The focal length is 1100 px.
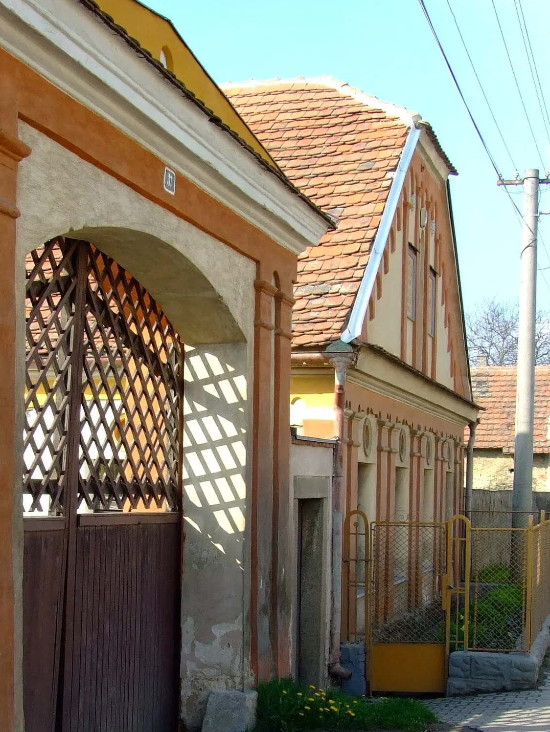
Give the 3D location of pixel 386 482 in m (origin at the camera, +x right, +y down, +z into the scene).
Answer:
(1.53, 1.60, 15.12)

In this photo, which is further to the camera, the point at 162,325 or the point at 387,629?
the point at 387,629

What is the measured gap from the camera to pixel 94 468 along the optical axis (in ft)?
24.5

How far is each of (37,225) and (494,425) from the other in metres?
25.4

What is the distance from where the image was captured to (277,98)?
17362 millimetres

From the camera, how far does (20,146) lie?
5588 millimetres

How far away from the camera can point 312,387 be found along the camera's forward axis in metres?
12.4

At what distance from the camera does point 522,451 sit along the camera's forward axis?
54.6 ft

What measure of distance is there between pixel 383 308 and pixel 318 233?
14.0 feet

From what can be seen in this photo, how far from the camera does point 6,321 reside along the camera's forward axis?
543 centimetres

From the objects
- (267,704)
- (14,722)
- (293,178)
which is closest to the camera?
(14,722)

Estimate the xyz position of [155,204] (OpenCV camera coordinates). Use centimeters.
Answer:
(-79, -106, 736)

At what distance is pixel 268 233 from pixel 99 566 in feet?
11.6

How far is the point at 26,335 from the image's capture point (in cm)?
587

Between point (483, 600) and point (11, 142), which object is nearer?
point (11, 142)

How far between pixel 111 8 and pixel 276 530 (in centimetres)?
447

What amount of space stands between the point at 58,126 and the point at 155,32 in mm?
2256

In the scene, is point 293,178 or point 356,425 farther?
point 293,178

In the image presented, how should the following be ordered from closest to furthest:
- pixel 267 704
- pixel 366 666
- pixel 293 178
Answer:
1. pixel 267 704
2. pixel 366 666
3. pixel 293 178

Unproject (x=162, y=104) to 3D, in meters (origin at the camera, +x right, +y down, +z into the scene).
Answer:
(-0.71, -1.64, 7.12)

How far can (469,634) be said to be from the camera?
40.3 feet

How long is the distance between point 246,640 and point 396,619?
6144 mm

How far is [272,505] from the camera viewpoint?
9.46m
